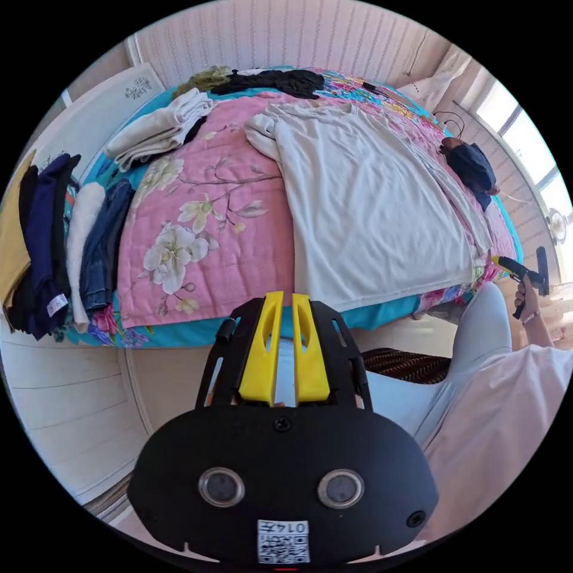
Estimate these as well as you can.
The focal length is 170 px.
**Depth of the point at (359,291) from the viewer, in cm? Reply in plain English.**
Around 29.3 centimetres.

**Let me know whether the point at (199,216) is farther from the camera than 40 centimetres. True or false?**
False

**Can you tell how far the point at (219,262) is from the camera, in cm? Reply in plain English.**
Looks like 27.6 centimetres.

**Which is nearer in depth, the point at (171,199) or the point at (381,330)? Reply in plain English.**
The point at (171,199) is closer.

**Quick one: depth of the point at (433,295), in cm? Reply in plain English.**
Its depth is about 35.1 centimetres.

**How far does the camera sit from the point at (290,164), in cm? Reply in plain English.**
It's roughly 29.6 centimetres from the lens.

